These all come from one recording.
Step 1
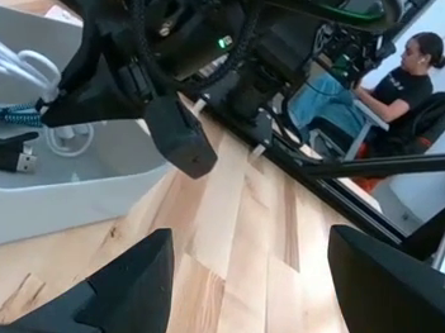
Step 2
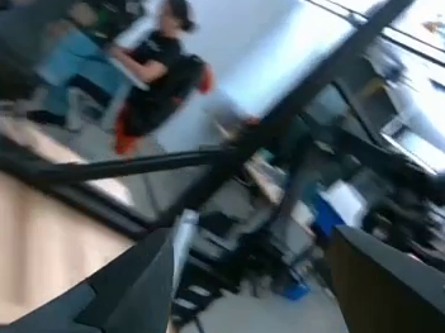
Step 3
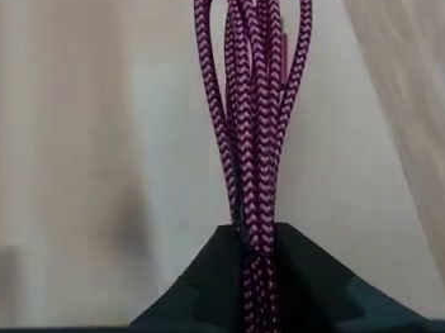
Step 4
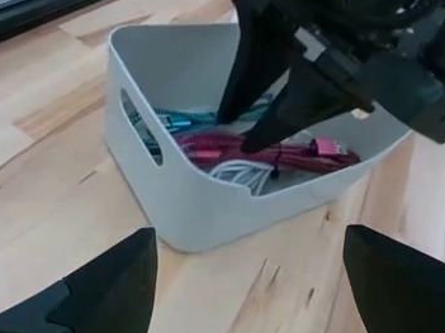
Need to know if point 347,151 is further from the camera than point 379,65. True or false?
True.

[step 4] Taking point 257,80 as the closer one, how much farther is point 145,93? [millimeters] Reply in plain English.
46 millimetres, approximately.

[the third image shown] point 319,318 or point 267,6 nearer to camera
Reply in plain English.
Point 319,318, it seems.

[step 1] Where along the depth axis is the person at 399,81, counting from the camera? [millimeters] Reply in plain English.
Maybe 2352 millimetres.

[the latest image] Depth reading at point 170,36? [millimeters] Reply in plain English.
288 millimetres.

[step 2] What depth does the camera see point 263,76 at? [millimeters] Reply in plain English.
Roughly 4519 millimetres from the viewpoint.

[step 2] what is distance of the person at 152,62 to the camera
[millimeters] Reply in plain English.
It's about 2402 millimetres away.

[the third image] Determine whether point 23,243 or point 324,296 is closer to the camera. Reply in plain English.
The nearer one is point 324,296.

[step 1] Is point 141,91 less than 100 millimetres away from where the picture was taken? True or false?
False.

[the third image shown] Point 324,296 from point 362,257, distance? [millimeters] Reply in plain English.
That's roughly 64 millimetres.

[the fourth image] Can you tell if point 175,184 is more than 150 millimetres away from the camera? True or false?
True.

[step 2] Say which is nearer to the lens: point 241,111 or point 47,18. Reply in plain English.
It's point 47,18.

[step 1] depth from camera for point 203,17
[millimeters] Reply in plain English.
I'd estimate 220 millimetres.

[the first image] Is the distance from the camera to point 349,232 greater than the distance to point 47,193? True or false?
False.

